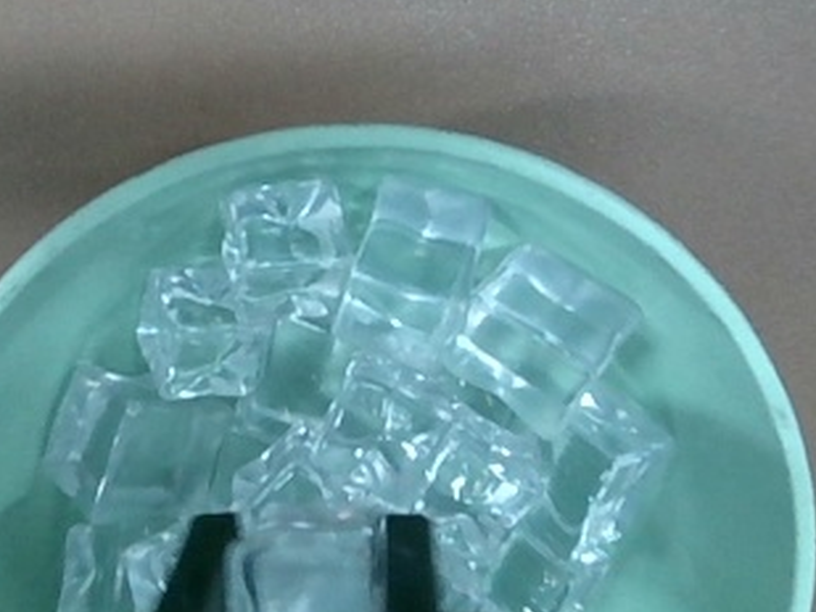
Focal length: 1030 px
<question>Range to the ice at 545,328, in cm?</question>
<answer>16.7cm</answer>
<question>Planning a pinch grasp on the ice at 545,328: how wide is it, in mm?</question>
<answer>24mm</answer>
